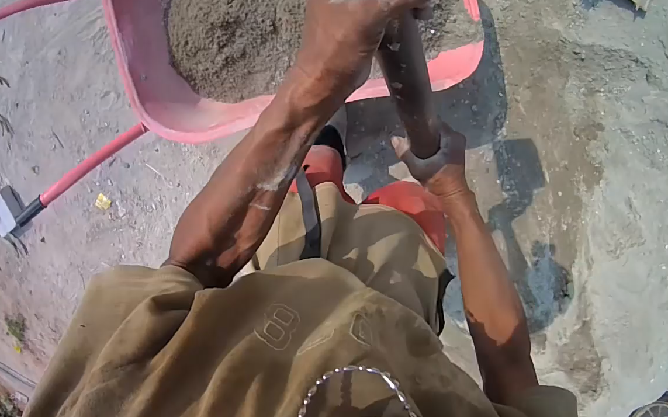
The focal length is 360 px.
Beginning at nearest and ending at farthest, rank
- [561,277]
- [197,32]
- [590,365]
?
[197,32], [590,365], [561,277]

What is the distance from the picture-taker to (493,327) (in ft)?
1.242

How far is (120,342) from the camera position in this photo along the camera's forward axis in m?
0.167

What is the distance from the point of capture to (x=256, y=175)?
0.833ft

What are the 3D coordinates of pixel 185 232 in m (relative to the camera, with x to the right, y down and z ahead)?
(-0.121, 0.018, 0.276)

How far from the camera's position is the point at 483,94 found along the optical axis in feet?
3.837

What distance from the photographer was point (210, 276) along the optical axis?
0.959 ft

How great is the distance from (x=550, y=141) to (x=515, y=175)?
20.6 centimetres

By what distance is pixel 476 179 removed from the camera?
3.950 ft

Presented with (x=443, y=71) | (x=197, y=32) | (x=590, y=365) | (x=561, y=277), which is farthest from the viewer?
(x=561, y=277)

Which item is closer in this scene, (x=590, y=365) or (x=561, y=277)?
(x=590, y=365)

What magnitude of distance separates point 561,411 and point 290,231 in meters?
0.405

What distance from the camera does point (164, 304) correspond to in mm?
203

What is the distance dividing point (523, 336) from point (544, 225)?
3.141 ft

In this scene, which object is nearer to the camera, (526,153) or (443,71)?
(443,71)

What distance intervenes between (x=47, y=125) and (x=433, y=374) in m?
1.540

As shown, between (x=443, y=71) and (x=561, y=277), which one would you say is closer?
(x=443, y=71)

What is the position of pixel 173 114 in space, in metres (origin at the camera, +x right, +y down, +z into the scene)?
(-0.375, -0.230, 0.775)

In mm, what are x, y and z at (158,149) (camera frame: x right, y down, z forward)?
(-632, -227, 1193)

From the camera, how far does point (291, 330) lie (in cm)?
25.5

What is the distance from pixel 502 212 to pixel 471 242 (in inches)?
35.31

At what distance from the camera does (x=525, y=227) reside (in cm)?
117.5

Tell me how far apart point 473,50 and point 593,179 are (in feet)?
2.732
